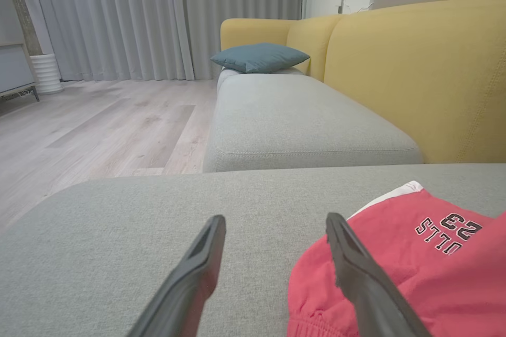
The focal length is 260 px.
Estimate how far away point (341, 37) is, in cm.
124.8
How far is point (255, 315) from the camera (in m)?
0.202
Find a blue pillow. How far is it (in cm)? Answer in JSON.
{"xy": [259, 56], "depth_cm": 152.6}
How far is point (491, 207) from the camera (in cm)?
32.6
